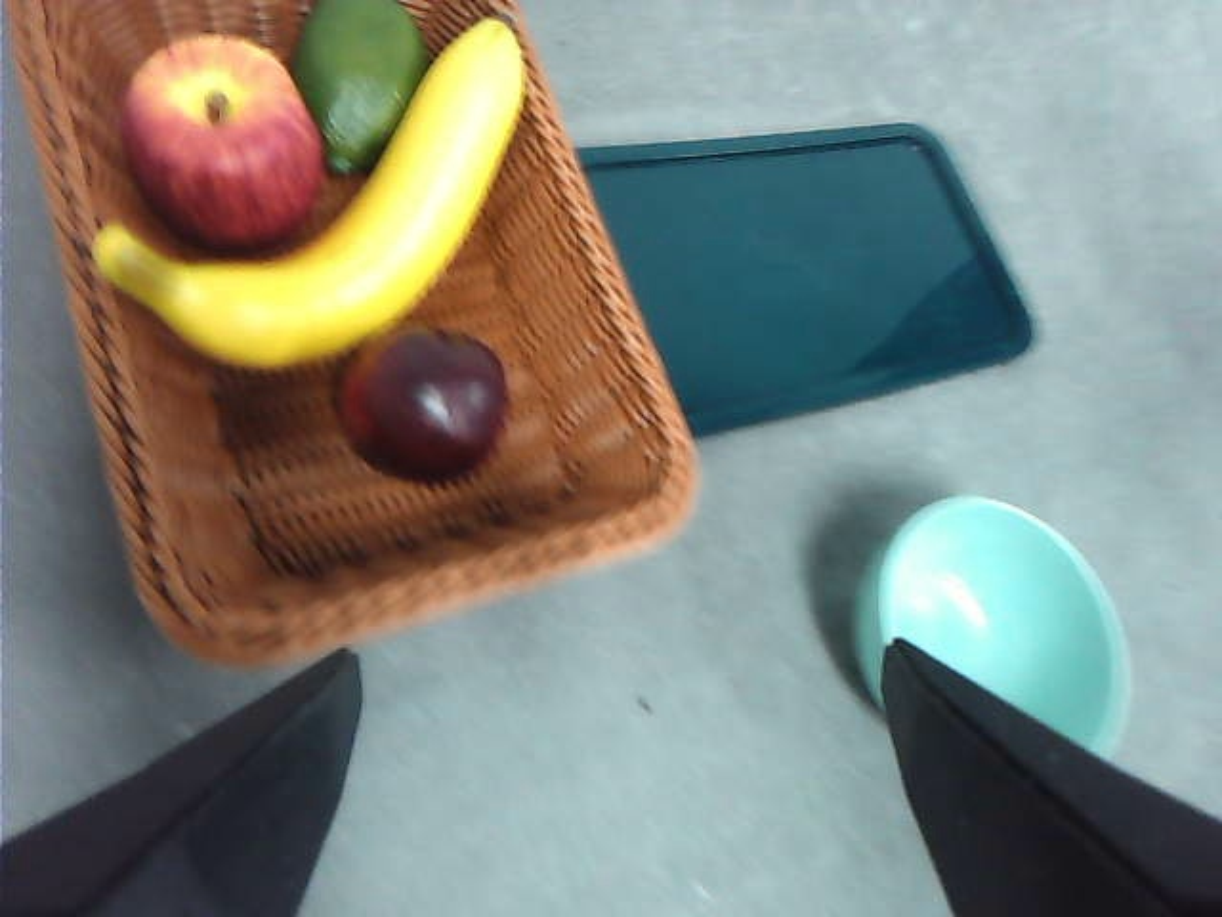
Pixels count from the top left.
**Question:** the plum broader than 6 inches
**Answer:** no

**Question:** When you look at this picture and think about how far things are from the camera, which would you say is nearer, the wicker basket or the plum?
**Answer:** the plum

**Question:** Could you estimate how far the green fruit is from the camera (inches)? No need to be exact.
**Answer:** 14 inches

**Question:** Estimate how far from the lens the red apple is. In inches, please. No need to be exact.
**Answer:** 12 inches

